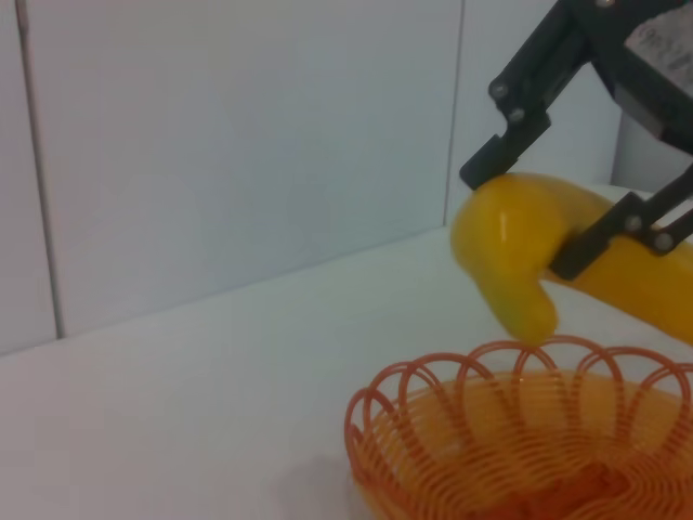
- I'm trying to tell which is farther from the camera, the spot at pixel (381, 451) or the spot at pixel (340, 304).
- the spot at pixel (340, 304)
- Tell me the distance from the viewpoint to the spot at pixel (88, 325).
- 42.9 centimetres
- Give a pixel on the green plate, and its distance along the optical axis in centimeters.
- I'd need a view that shows the green plate, and this one doesn't.
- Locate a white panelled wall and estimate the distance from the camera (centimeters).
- (217, 163), 46.3 centimetres
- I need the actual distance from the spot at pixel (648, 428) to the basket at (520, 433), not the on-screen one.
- 5.9 centimetres
